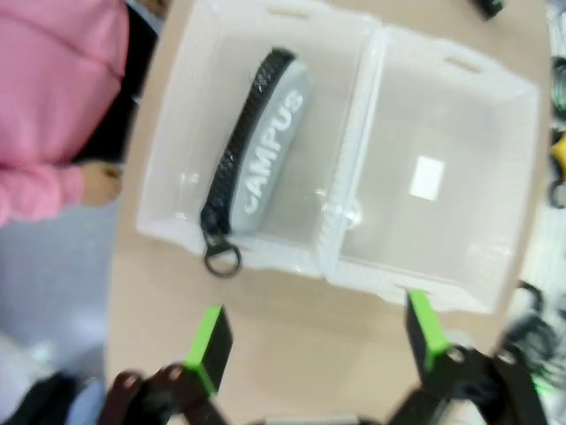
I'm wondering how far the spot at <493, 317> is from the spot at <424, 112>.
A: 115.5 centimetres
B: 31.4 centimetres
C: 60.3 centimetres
B
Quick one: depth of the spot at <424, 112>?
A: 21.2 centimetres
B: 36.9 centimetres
B
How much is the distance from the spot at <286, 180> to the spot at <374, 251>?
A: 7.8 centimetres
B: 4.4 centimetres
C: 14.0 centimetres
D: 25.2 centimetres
C
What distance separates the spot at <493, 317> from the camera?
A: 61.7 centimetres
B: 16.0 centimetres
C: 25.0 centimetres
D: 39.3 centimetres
D
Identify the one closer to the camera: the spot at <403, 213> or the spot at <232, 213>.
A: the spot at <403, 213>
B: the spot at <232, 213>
B
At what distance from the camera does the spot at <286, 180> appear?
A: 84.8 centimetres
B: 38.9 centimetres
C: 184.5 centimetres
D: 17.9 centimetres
B
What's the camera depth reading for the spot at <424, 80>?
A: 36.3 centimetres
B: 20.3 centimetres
A
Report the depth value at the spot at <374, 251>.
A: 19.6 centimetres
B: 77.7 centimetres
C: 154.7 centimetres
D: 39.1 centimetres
D
